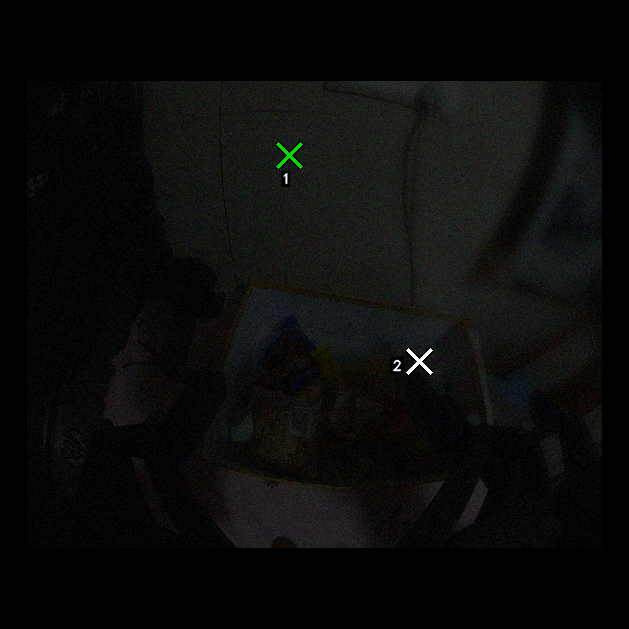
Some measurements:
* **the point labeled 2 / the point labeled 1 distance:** 326 millimeters
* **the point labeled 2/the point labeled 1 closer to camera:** the point labeled 1
